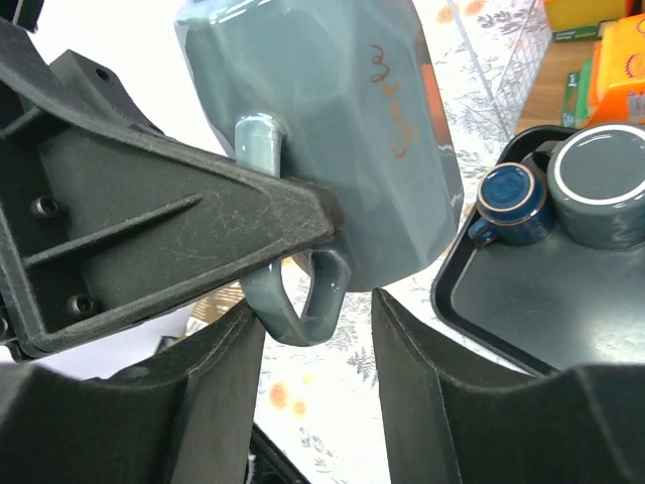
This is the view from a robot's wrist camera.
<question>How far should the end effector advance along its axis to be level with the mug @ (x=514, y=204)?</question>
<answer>Approximately 180 millimetres.</answer>
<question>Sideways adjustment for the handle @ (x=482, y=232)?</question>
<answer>167 millimetres right or so.</answer>
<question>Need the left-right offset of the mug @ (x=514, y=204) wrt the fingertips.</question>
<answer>About 175 millimetres right, I think.</answer>
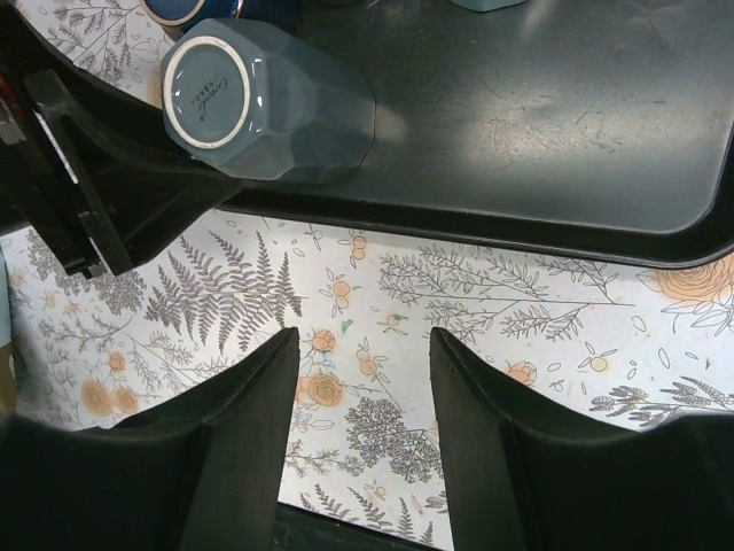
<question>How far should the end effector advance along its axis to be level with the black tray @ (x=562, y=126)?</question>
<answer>Approximately 147 millimetres.</answer>
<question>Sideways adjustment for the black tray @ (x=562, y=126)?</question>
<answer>110 millimetres right or so.</answer>
